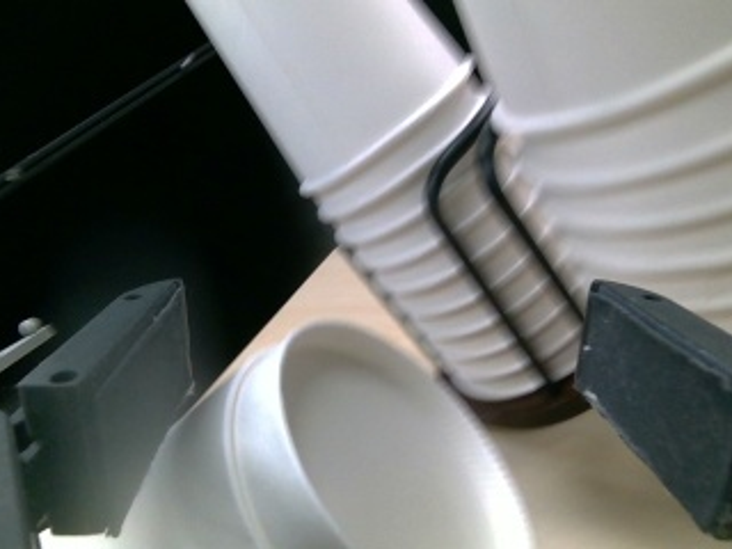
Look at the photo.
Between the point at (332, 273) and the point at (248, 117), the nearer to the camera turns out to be the point at (332, 273).
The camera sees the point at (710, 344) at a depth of 72 mm.
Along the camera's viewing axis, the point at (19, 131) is 1042 mm out.
